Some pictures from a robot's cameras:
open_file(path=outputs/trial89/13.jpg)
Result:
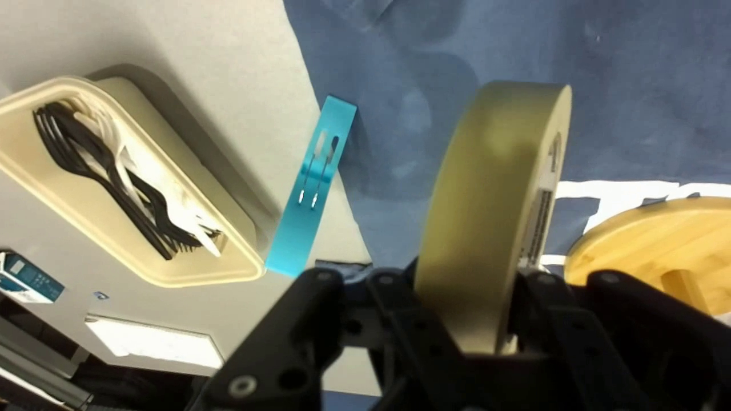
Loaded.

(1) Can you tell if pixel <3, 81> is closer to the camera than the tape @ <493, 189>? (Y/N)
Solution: N
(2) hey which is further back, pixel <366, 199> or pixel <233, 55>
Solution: Pixel <366, 199>
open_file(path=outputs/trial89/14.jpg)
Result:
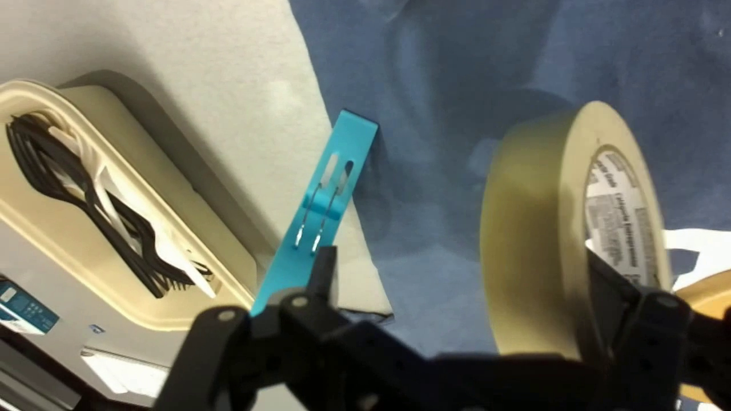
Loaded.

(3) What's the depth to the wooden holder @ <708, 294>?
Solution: 9.6 in
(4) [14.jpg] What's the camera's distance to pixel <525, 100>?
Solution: 7.9 in
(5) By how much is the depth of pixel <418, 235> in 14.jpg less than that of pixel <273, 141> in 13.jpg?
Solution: 2.0 in
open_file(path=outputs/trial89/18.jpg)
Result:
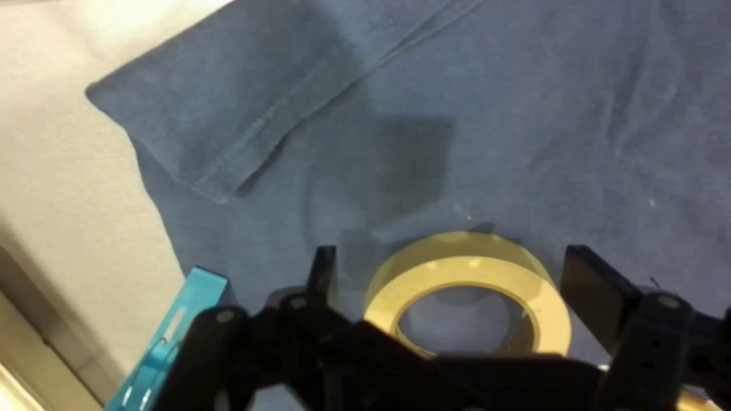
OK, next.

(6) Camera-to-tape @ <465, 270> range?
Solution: 8.4 in
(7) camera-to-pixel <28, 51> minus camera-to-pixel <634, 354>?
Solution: 4.6 in
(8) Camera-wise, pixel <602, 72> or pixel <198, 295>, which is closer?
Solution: Pixel <602, 72>
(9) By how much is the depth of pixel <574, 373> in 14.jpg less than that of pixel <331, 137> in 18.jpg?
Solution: 4.7 in
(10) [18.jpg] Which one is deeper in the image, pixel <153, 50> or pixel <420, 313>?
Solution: Pixel <420, 313>
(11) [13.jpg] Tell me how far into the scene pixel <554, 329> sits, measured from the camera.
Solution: 3.8 in
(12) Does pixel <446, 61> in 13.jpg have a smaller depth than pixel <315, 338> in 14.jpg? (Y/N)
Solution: N
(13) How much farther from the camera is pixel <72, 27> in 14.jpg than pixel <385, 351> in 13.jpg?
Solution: 5.2 in
